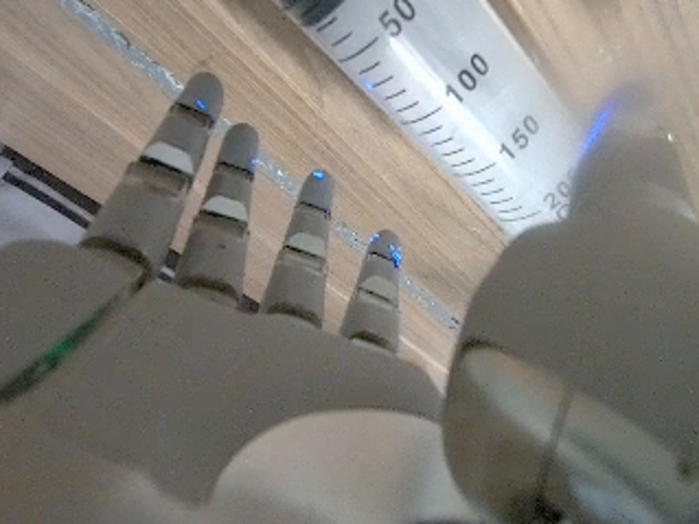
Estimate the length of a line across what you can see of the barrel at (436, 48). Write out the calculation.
True span ≈ 4.4 cm
Edges: (372, 100), (490, 5)
Span in the image = √((490 − 372)² + (100 − 5)²) = 151 px
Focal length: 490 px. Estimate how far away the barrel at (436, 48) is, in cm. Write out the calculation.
Depth = focal length × true span ÷ span in the image = 490 × 4.4 ÷ 151 = 14.3 cm
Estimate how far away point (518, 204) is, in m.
0.180
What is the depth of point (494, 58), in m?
0.151
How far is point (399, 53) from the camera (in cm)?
14.1
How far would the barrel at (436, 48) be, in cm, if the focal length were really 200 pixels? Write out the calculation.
Depth = focal length × true span ÷ span in the image = 200 × 4.4 ÷ 151 = 5.8 cm
